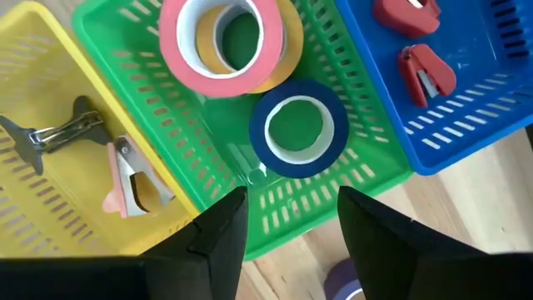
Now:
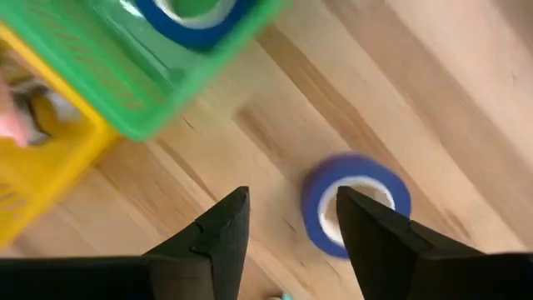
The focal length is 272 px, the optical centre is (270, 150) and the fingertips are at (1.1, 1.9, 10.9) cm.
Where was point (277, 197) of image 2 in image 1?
[309, 274]
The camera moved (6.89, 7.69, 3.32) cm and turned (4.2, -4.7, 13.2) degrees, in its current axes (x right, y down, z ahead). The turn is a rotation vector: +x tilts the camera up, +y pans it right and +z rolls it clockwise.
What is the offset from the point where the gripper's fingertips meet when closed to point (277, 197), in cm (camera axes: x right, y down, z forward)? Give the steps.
Same point in image 1: (309, 274)
Lens distortion: small
Without the rotation = (309, 274) rotated by (-4.2, 4.7, -13.2) degrees = (365, 286)
Shift in y = 286 - 197 = 89 px
Pixels from centre = 286 - 150 = 136 px
Depth = (focal length * move down - pixels from centre * move ahead) / shift = (272 * 7.69 - 136 * 3.32) / 89 = (2091.68 - 451.52) / 89 = 1640.16 / 89 = 18.4 cm
Right of the camera = (x - centre x) * depth / focal length = (277 - 270) * 18.4 / 272 = 0.5 cm
Down from the camera = (y - centre y) * depth / focal length = (197 - 150) * 18.4 / 272 = 3.2 cm
Offset = (right, down, depth) - fingertips = (0.5, 3.2, 18.4) - (1.1, 1.9, 10.9) = (-0.6, 1.3, 7.5) cm
Between the fingers? no
